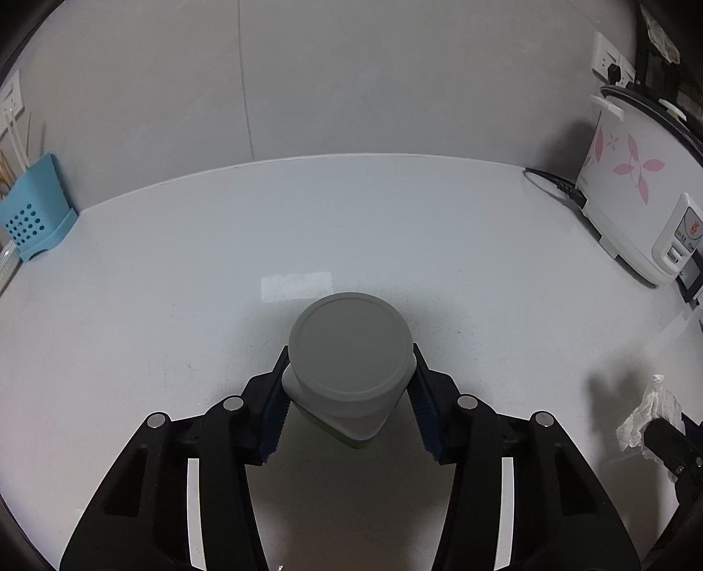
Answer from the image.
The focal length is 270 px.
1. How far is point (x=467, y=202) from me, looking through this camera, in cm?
Roughly 25.6 centimetres.
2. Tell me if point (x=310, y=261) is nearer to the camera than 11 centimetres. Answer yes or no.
no
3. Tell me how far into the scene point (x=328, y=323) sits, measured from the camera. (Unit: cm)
Roughly 8.1 centimetres from the viewpoint.
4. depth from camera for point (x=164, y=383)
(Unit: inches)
Maybe 5.0 inches.
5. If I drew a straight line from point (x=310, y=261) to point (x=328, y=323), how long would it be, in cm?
Roughly 11.8 centimetres in a straight line.
